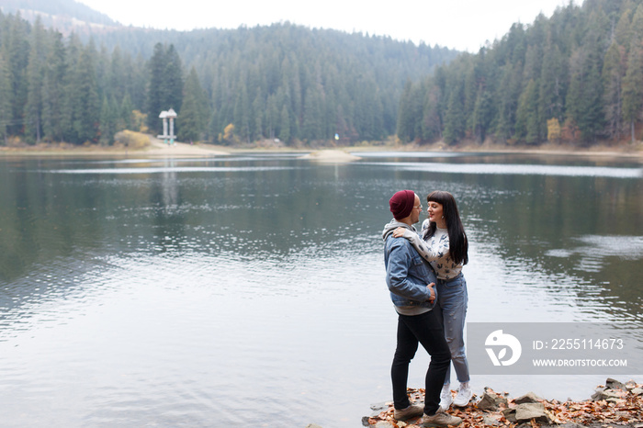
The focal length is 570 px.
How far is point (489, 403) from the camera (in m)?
6.27
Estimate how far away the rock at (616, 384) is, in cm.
721.9
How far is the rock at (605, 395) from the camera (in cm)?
672.5
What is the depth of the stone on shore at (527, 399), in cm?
628.5
